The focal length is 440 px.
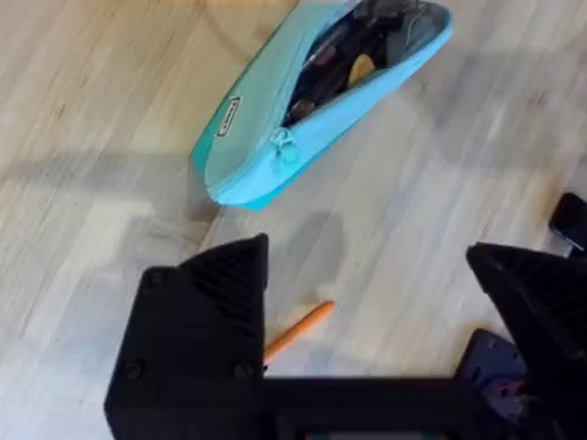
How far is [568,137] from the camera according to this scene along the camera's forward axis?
0.49m

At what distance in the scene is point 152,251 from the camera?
0.36 meters

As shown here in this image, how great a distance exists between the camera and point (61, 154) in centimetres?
34.4

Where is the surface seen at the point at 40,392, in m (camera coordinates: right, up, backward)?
(-0.199, -0.137, -0.340)

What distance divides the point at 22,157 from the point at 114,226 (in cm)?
8.7

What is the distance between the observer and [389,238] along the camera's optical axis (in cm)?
43.2

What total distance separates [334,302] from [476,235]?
0.543 ft

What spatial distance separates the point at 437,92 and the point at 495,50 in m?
0.08

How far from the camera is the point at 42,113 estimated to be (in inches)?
13.38

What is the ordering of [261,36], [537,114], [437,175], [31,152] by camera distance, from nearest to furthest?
[31,152] → [261,36] → [437,175] → [537,114]

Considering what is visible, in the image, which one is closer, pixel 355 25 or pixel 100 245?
pixel 100 245

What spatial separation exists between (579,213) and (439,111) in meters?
0.19

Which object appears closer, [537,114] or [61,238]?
[61,238]

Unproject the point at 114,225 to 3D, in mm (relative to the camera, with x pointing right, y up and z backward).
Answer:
(-146, -5, -356)

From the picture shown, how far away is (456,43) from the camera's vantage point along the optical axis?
17.87 inches

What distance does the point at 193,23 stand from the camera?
37.5cm

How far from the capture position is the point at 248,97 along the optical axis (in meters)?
0.33

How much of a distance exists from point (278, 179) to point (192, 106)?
0.339 feet

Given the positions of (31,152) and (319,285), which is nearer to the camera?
(31,152)

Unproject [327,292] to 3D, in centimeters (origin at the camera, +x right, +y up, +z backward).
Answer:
(3.1, -6.7, -41.2)

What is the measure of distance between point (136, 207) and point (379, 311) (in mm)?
242

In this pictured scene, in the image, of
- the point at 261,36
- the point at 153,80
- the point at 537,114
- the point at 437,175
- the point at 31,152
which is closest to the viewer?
the point at 31,152

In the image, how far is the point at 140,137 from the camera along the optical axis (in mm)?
362
